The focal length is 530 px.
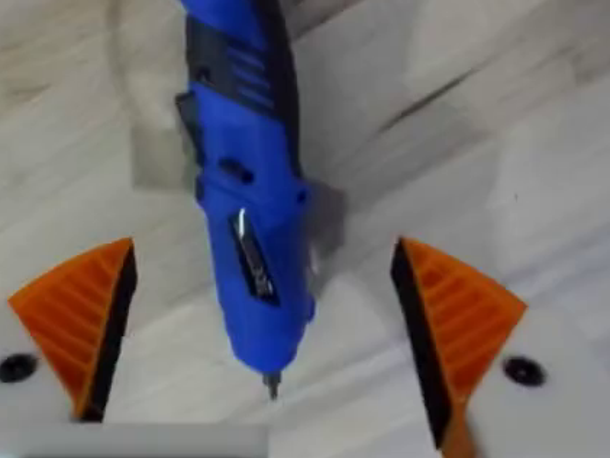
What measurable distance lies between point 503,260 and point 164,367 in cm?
20.8

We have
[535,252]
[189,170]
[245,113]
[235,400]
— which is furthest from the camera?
[235,400]

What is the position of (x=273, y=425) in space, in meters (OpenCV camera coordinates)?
(-0.021, 0.127, 0.342)

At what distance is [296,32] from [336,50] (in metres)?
0.021

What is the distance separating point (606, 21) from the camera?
26.3cm

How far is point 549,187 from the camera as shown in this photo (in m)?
0.292

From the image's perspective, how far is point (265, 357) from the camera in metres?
0.270

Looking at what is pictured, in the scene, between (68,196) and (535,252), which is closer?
(68,196)

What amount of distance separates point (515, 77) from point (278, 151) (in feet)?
0.407

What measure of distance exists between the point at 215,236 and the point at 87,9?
124 mm

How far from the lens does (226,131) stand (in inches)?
9.14

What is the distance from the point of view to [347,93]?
10.48 inches

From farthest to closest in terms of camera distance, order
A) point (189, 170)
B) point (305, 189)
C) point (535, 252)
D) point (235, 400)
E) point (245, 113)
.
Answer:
point (235, 400) > point (535, 252) > point (189, 170) > point (305, 189) > point (245, 113)

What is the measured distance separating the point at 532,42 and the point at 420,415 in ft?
0.741

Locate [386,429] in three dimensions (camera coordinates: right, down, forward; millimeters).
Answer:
(52, 130, 348)

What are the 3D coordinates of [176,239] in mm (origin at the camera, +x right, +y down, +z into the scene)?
(-72, 6, 289)

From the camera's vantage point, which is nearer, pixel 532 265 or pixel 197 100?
pixel 197 100

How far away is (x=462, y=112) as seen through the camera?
10.77 inches

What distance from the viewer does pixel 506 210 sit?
0.295 metres

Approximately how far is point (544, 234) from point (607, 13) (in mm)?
112

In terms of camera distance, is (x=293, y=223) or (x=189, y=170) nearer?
(x=293, y=223)

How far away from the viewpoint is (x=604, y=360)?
1.106 ft

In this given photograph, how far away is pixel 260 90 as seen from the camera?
22.8 cm
